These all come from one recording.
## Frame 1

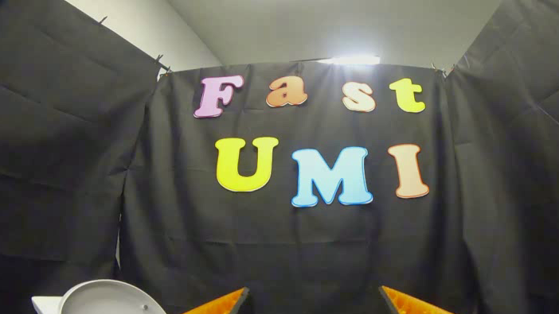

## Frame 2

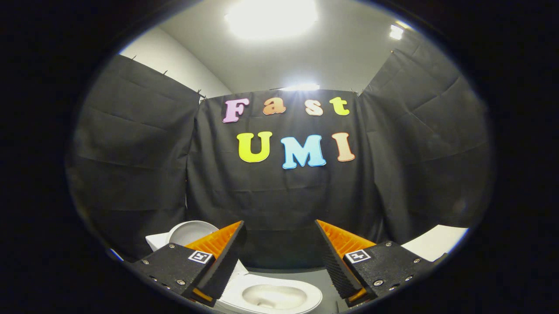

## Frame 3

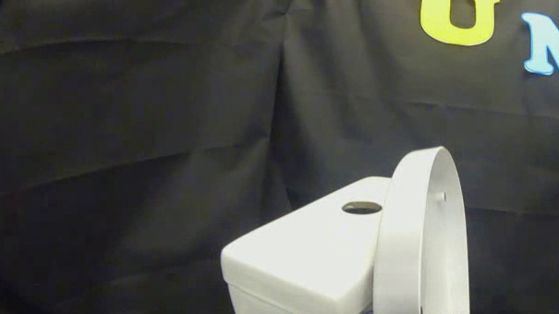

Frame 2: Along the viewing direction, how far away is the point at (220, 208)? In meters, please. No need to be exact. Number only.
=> 1.1
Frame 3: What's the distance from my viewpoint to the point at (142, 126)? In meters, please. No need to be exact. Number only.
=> 0.8
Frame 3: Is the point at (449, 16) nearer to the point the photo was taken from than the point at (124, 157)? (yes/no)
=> no
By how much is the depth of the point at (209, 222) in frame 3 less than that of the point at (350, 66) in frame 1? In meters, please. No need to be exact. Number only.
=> 0.6
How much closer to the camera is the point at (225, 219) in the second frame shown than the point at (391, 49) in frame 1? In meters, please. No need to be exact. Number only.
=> 1.9
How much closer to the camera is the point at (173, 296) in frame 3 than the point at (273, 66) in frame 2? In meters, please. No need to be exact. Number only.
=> 1.5
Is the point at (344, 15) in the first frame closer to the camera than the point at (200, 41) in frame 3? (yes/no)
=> no
